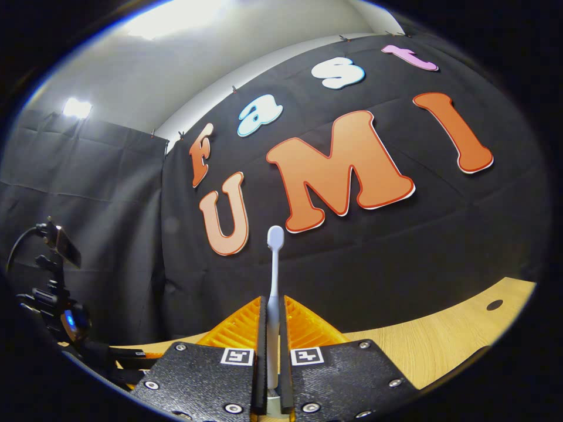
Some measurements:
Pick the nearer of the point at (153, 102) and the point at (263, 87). point at (263, 87)
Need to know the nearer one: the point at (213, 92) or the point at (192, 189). point at (192, 189)
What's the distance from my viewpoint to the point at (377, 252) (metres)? 0.391
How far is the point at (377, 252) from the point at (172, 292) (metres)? 0.895
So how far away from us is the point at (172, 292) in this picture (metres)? 0.725
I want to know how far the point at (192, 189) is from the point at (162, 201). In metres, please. 0.235
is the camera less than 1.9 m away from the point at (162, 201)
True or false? true
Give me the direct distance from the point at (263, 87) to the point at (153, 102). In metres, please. 1.463
